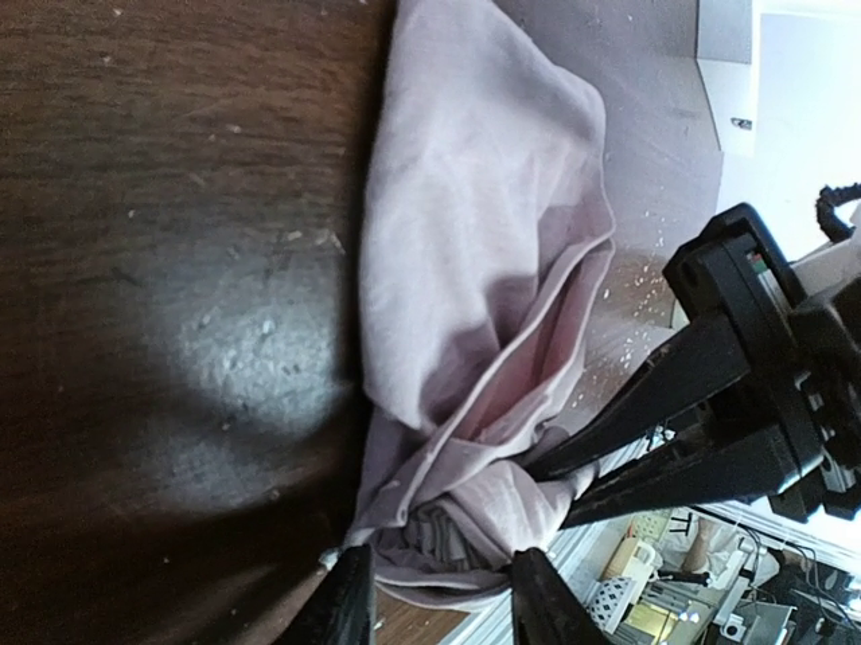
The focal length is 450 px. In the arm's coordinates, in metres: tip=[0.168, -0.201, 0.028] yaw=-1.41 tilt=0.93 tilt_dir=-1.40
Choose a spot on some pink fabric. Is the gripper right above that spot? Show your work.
Pink fabric: pixel (489, 249)
Spot straight below the gripper: (447, 566)
Error right in the picture: about 0.029 m
Error up in the picture: about 0.063 m
Picture right, in the arm's axes = (cos(yaw), sin(yaw)) = (cos(-1.41), sin(-1.41)) = (0.160, -0.987)
Picture up, in the arm's axes = (-sin(yaw), cos(yaw)) = (0.987, 0.160)
Move = error right * picture right + error up * picture up = 0.029 * (0.160, -0.987) + 0.063 * (0.987, 0.160) = (0.067, -0.019) m
New position = tip + move = (0.168, -0.201) + (0.067, -0.019) = (0.235, -0.220) m
Length of the move = sqrt(0.067^2 + (-0.019)^2) = 0.070 m
Lined up (within 0.02 m)? 0.070 >= 0.02, so no
